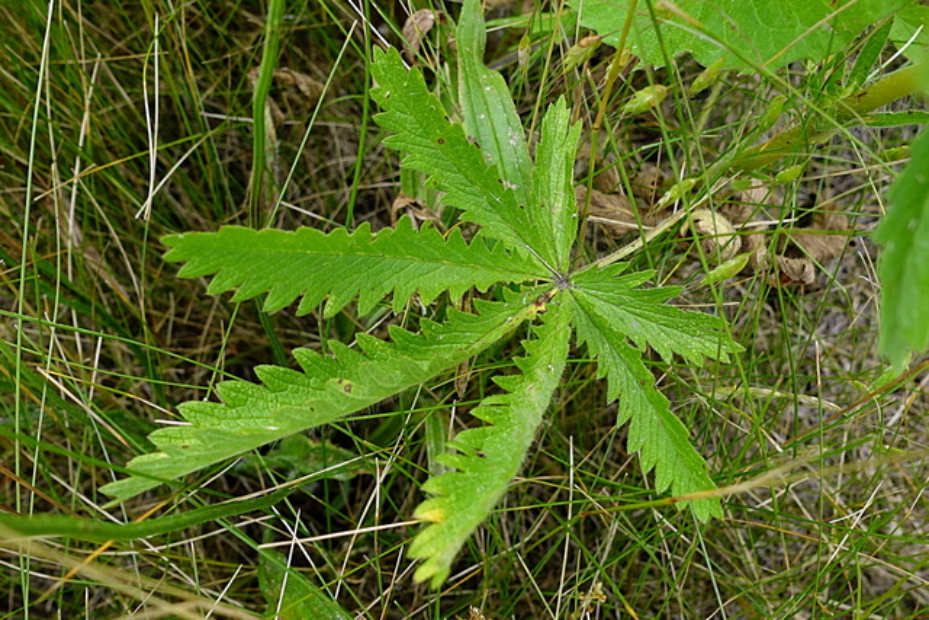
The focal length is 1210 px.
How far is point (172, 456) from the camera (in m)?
0.179
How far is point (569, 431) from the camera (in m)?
0.268
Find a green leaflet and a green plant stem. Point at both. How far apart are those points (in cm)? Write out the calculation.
Green leaflet: at (315, 392), depth ≈ 19.3 cm
Green plant stem: at (823, 124), depth ≈ 21.7 cm
Offset across the image ≈ 10.0 cm
Depth offset = 21.7 - 19.3 = 2.4 cm
Distance = sqrt(offset across the image^2 + depth offset^2) = sqrt(10.0^2 + 2.4^2) = 10.3 cm
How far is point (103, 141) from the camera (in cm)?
28.2
